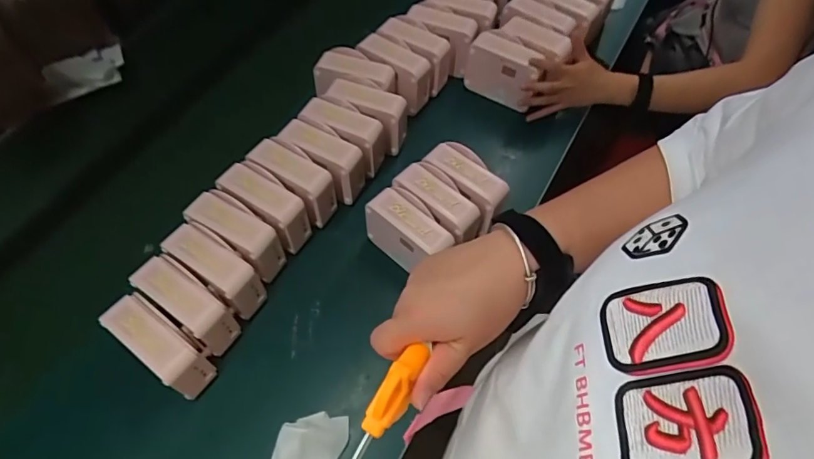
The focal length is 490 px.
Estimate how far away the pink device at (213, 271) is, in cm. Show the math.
Edges: (175, 230), (261, 304)
Real size ~ 15.2 cm
Size in pixels = sqrt((261 - 175)**2 + (304 - 230)**2) = 113 px
Depth = focal length * real size / size in pixels = 490 * 15.2 / 113 = 65.9 cm
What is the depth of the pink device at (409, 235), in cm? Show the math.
Edges: (368, 202), (431, 254)
Real size ~ 11.4 cm
Size in pixels = sqrt((431 - 368)**2 + (254 - 202)**2) = 82 px
Depth = focal length * real size / size in pixels = 490 * 11.4 / 82 = 68.1 cm
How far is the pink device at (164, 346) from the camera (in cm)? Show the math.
Edges: (115, 302), (205, 388)
Real size ~ 15.1 cm
Size in pixels = sqrt((205 - 115)**2 + (388 - 302)**2) = 124 px
Depth = focal length * real size / size in pixels = 490 * 15.1 / 124 = 59.7 cm
